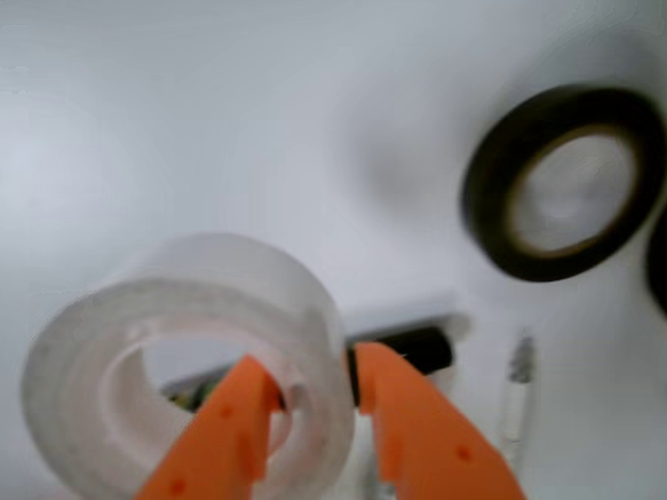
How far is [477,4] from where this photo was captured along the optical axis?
11.2 centimetres

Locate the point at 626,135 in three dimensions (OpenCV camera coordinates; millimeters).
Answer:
(89, -35, 119)

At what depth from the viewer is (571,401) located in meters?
0.195

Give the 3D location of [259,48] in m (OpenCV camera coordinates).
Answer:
(-0.021, -0.057, 0.112)

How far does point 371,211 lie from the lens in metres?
0.138

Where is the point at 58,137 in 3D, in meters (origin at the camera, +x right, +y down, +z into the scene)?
(-0.082, -0.033, 0.117)

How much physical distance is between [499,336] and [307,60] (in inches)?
5.35

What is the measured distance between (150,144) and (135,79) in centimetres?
1.8

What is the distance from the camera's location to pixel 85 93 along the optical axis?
11.2 cm

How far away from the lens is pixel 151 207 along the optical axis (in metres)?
0.129

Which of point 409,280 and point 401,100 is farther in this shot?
point 409,280

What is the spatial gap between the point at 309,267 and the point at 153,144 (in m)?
0.065

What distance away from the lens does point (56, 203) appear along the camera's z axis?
12.5 centimetres

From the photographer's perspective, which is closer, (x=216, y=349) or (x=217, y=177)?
(x=217, y=177)

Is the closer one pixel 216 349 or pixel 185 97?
pixel 185 97

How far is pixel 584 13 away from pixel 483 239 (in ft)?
0.238

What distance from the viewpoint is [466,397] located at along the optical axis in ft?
0.611

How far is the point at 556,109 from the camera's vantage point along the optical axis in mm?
114

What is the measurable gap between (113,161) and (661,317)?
23.0cm

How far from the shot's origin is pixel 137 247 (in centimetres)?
13.4

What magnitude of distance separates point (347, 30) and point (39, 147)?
3.82 inches
